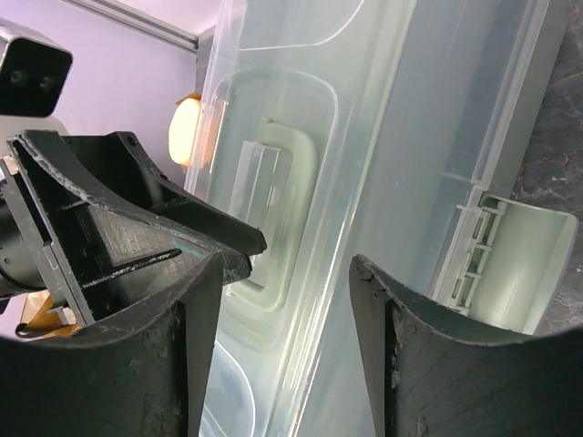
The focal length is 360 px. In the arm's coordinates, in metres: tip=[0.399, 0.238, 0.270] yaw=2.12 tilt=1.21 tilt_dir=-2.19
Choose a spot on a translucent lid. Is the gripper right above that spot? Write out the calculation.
Translucent lid: at (355, 125)
Where the gripper would land: (353, 263)
Offset right in the picture ≈ -0.001 m
Offset up in the picture ≈ 0.078 m
Picture right, in the arm's axes = (cos(yaw), sin(yaw)) = (cos(2.12), sin(2.12)) = (-0.522, 0.853)
Picture up, in the arm's axes = (-sin(yaw), cos(yaw)) = (-0.853, -0.522)
Move = offset right × picture right + offset up × picture up = -0.001 × (-0.522, 0.853) + 0.078 × (-0.853, -0.522) = (-0.066, -0.042) m
Target = tip + move = (0.399, 0.238) + (-0.066, -0.042) = (0.333, 0.196) m
Distance to move = √((-0.066)² + (-0.042)²) = 0.078 m
Lined up (within 0.02 m)? 0.078 ≥ 0.02, so no
